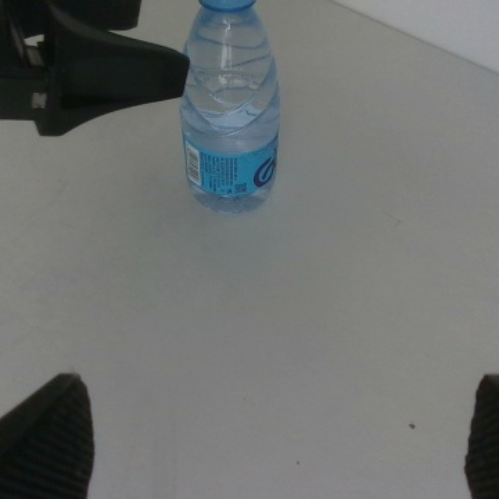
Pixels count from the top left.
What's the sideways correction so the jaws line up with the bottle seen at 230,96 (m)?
left 0.020 m
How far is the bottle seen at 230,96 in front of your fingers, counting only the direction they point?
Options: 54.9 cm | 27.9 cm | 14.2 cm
27.9 cm
